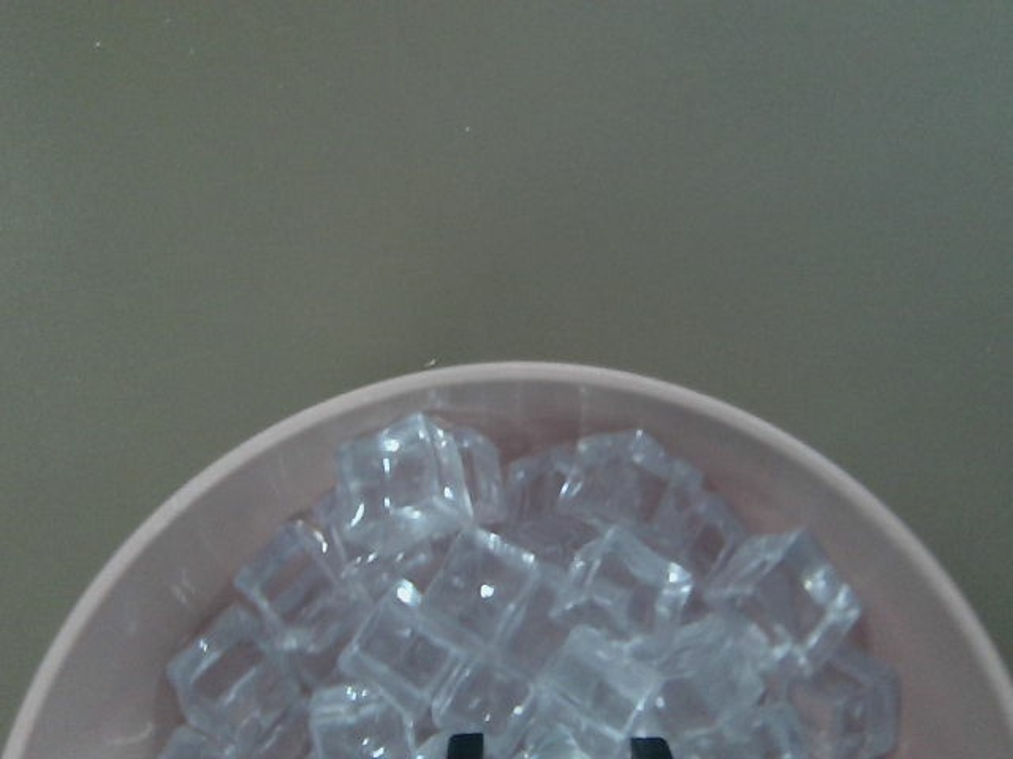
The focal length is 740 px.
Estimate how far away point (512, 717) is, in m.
0.16
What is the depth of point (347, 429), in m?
0.20
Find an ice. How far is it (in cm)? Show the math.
Location: (216, 664)
Opposite edges: (194, 640), (272, 723)
Size in pixels = √((272 − 194)² + (723 − 640)²) = 114 px
Physical size ≈ 2.7 cm
Depth = focal length × physical size / size in pixels = 740 × 2.7 / 114 = 17.5 cm
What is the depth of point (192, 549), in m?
0.19
